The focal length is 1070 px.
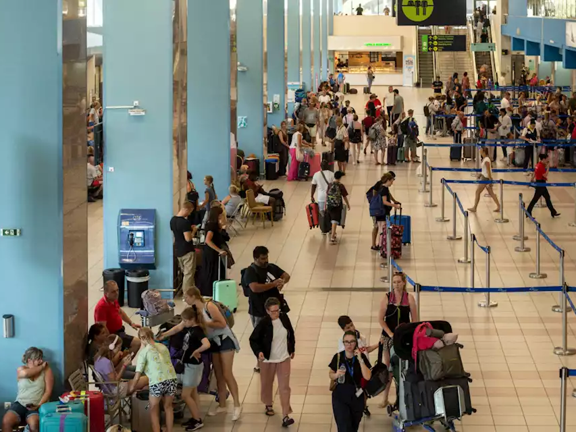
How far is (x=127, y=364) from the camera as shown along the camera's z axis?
35.6ft

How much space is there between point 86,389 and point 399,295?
3320 mm

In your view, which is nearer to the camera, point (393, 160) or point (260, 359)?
point (260, 359)

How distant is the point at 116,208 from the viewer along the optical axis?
1576 cm

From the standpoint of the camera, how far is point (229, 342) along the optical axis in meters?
10.7

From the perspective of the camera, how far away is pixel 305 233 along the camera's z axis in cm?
2043

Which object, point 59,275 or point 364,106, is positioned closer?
point 59,275

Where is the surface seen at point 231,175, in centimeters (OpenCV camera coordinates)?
(-115, -83, 2178)

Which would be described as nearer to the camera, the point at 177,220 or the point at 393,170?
the point at 177,220

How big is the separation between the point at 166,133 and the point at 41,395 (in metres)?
6.22

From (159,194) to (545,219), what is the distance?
29.7 ft

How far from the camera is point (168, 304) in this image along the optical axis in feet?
43.6

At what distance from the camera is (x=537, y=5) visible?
149ft

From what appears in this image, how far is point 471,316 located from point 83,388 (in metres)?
5.85

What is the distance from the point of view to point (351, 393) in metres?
9.50

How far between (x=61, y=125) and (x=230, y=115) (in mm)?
11268

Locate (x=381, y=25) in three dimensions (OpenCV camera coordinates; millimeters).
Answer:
(5782, -11839, 66639)

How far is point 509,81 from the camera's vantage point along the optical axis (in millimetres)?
56428

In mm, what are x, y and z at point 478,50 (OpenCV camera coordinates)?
(8754, -7622, 49424)

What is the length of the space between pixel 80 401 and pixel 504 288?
5149mm

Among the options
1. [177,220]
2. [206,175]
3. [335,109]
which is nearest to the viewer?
[177,220]

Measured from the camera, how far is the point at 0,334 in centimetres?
1050

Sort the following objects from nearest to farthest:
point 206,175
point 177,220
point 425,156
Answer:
point 177,220, point 206,175, point 425,156
